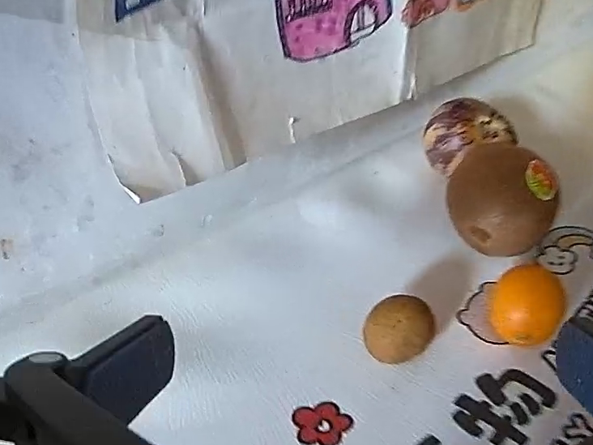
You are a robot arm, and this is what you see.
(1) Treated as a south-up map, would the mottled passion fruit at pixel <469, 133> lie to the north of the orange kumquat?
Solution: No.
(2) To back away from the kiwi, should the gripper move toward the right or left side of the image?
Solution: Left.
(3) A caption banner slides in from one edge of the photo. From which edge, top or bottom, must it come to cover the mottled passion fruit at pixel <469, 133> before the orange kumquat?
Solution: Top.
